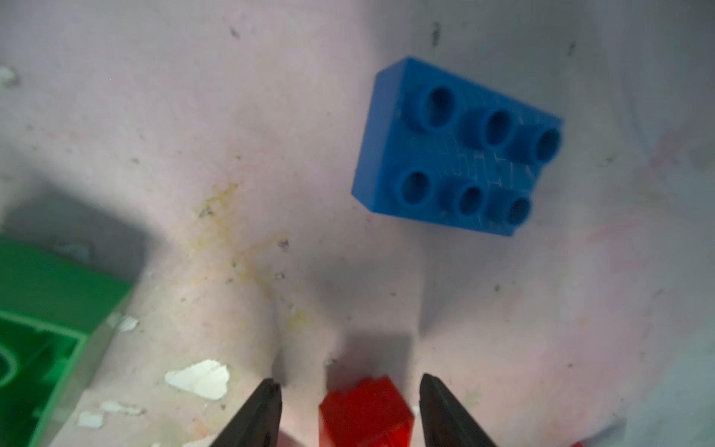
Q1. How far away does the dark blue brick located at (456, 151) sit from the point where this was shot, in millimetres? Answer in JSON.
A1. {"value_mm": 59}

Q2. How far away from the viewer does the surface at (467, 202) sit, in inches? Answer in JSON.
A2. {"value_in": 2.5}

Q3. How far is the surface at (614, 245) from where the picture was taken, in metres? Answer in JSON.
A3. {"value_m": 0.115}

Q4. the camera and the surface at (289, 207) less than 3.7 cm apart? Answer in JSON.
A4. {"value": false}

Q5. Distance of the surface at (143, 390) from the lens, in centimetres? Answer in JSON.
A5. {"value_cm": 8.4}

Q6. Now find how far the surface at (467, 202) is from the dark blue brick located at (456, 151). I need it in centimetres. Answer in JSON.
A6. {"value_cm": 1.3}

